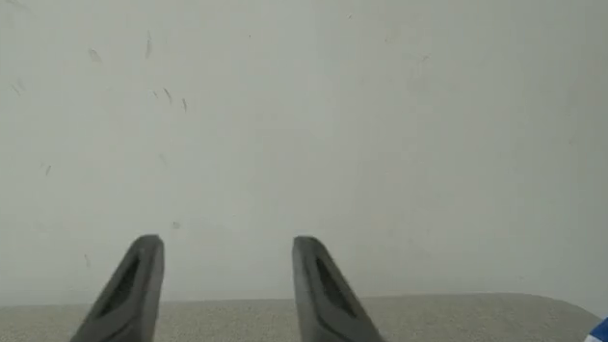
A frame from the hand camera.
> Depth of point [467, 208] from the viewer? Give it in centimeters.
That's 60.5 centimeters.
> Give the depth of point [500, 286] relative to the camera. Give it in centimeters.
About 64.6 centimeters from the camera.
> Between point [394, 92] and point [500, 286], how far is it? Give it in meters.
~0.297 meters
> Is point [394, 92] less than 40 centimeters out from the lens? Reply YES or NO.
NO
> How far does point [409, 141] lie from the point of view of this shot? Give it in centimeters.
I'd estimate 56.9 centimeters.
